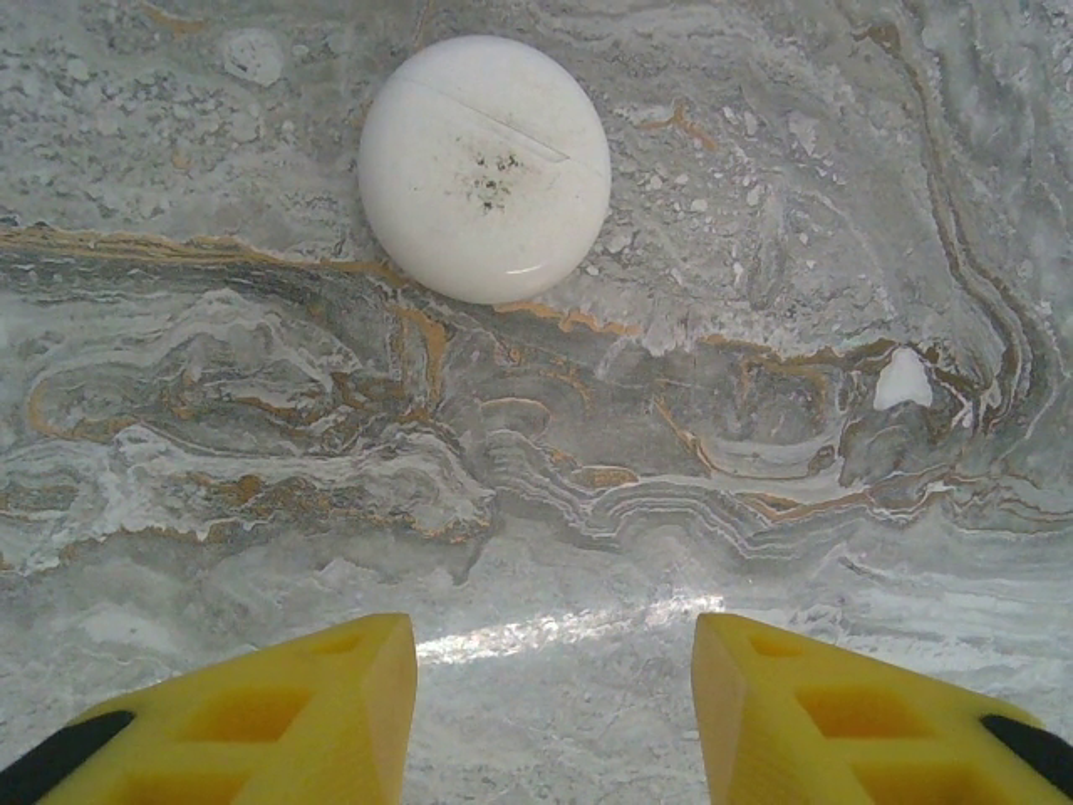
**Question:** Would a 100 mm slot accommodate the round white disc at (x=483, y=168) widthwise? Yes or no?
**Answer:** Yes

